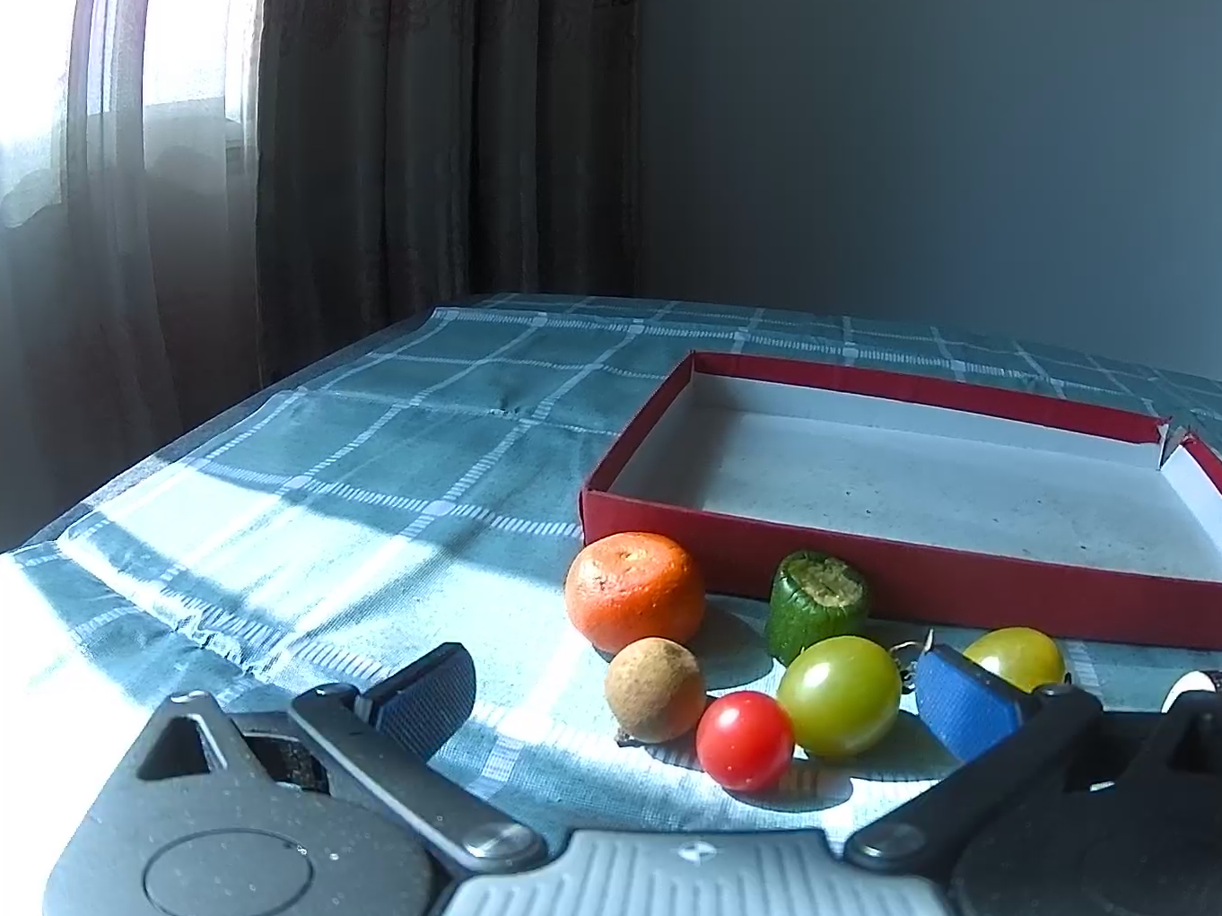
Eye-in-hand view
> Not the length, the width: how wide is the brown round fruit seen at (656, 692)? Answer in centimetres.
Probably around 2.6 centimetres.
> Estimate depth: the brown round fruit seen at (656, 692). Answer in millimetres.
Looks like 172 millimetres.
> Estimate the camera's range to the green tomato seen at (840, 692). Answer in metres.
The camera is 0.166 metres from the green tomato seen at (840, 692).
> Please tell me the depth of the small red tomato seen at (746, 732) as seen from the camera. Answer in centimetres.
Around 15.7 centimetres.
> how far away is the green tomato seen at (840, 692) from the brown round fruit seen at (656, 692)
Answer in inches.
Around 1.9 inches.
